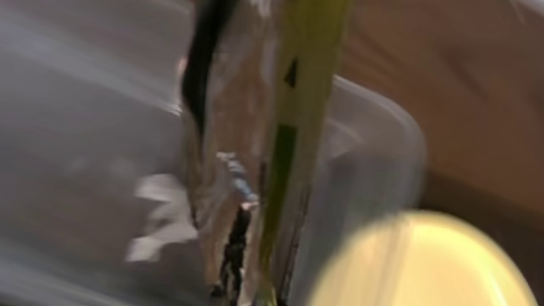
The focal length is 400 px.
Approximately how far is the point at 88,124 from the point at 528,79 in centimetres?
37.9

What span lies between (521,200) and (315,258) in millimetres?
196

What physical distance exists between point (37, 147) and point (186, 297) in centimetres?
12.7

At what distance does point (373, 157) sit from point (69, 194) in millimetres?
210

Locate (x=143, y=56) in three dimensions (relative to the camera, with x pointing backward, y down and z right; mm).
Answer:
(-268, -65, -86)

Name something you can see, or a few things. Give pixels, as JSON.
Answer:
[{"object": "wrapper", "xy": [283, 140]}]

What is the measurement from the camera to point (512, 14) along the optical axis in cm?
39.8

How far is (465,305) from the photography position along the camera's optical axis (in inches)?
11.52

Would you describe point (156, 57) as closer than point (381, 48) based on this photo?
Yes

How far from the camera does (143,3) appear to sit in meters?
0.279

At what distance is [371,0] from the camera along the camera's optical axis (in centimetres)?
34.7

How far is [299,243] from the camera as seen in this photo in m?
0.267

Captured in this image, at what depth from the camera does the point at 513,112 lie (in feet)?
1.196

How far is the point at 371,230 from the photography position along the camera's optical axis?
10.57 inches

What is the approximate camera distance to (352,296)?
266 mm

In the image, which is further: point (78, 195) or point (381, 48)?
point (381, 48)

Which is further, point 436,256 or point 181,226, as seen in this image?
point 436,256

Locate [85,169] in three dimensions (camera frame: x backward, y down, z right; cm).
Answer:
(-23.7, 1.0, -11.3)
